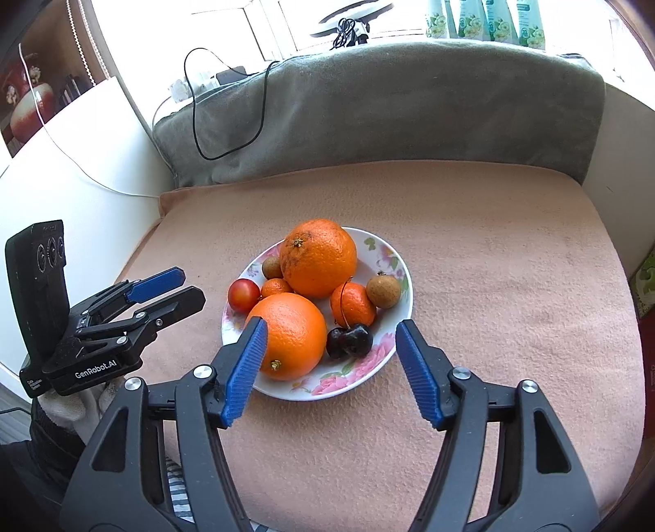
Prompt: depth of the surface at (298,431)
Reply in plain English.
Response: That's 17 centimeters.

Prompt: Can you tell me whether the surface at (449,281) or the surface at (383,380) is closer to the camera? Reply in plain English.
Response: The surface at (383,380) sits closer.

Prompt: Camera-to-surface at (385,255) range? Reply in plain English.
Response: Somewhere near 23 centimeters.

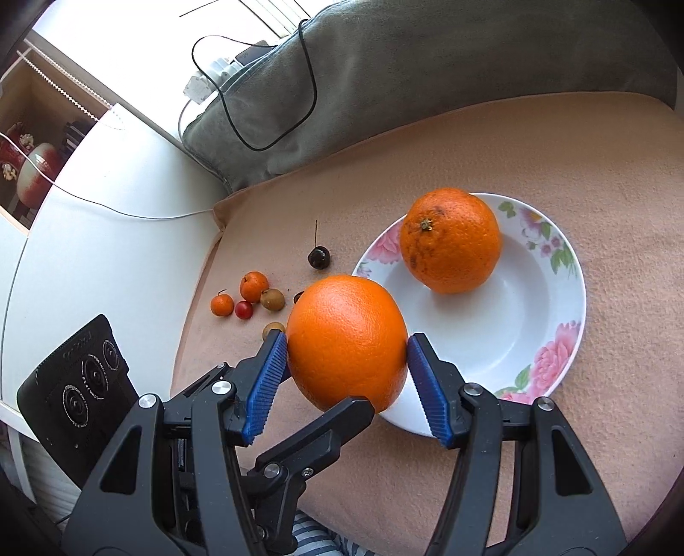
Prompt: depth of the surface at (407,126)
Reply in plain English.
Response: That's 29 centimeters.

Prompt: Can you tell me whether the surface at (532,85) or the surface at (339,129) is closer to the camera? Reply in plain English.
Response: The surface at (532,85) sits closer.

Prompt: Camera-to-surface at (362,377) range? Reply in plain English.
Response: Somewhere near 11 centimeters.

